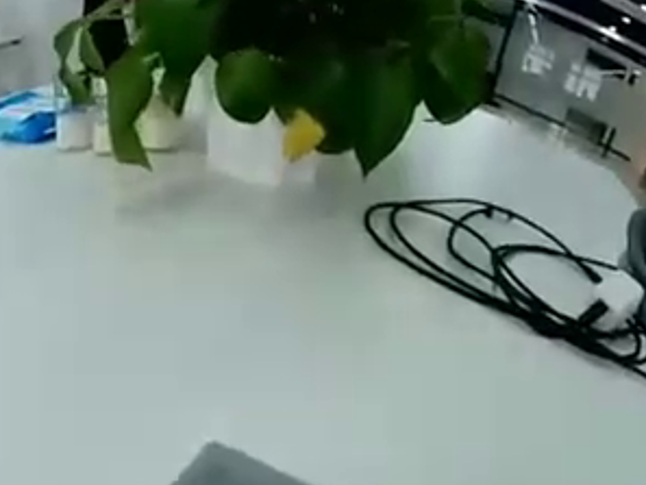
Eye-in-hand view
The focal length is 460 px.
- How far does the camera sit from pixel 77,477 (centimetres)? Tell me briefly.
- The estimated depth of pixel 77,477 from the camera is 15.2 cm.
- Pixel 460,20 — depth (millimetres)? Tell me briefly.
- The range from the camera to pixel 460,20 is 347 mm.
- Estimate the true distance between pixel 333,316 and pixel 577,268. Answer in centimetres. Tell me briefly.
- The segment joining pixel 333,316 and pixel 577,268 has a length of 32.6 cm.
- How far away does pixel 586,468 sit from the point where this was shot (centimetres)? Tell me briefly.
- From the viewpoint of this photo, pixel 586,468 is 21.1 cm away.
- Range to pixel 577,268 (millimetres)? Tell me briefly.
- In camera coordinates, pixel 577,268 has a depth of 458 mm.
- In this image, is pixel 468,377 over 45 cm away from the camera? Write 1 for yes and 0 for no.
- 0
